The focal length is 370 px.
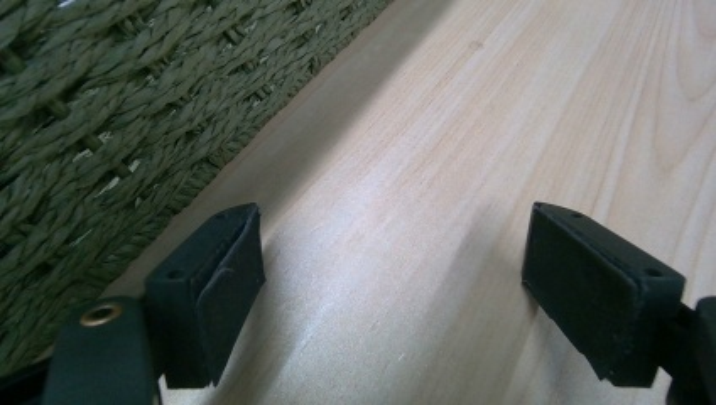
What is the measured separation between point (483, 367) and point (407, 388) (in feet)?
0.07

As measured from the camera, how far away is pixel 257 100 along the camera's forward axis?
0.12 meters

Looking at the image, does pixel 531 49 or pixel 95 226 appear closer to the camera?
pixel 95 226

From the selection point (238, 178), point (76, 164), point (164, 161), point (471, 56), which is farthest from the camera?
point (471, 56)

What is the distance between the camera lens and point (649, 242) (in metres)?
0.11

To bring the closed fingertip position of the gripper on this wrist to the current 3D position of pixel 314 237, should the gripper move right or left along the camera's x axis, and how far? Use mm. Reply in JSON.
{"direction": "left", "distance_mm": 22}

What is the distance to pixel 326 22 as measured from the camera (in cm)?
13.0

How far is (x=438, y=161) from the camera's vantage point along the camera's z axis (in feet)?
0.41

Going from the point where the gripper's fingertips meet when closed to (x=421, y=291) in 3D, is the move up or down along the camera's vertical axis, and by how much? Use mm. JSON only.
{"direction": "down", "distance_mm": 17}

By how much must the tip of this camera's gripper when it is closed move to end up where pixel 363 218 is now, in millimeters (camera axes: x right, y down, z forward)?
(-8, -3, -1)

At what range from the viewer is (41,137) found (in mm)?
69

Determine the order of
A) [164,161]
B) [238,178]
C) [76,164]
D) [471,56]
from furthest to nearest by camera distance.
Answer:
[471,56] > [238,178] > [164,161] > [76,164]

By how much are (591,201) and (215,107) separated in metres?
0.12

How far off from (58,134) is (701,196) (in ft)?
0.58

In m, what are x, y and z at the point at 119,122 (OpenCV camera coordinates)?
(-0.053, -0.018, 0.081)

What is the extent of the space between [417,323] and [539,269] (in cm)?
3.4

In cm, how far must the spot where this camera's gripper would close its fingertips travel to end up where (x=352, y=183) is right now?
1.9

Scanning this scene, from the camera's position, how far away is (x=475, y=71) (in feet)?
0.47

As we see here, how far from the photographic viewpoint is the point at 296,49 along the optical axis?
0.403 ft

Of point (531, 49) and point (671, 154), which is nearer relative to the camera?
point (671, 154)

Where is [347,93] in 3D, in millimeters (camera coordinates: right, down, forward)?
(-4, -41, 138)

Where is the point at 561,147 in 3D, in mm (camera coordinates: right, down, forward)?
(71, -19, 127)

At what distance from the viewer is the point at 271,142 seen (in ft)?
0.41

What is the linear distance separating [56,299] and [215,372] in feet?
0.17

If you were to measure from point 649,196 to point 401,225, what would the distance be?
81 millimetres

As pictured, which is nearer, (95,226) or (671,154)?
(95,226)

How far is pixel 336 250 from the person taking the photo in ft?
0.35
